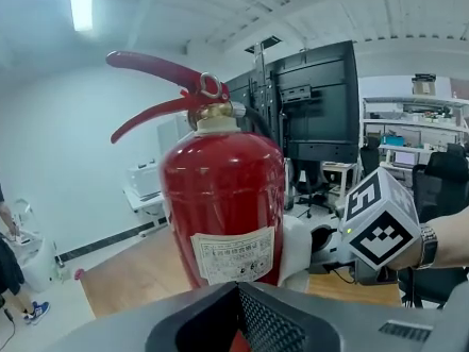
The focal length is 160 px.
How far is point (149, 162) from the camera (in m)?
2.058
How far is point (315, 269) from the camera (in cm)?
20.2
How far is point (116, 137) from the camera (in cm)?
10.4
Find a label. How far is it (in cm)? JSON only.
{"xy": [235, 254], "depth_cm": 13.1}
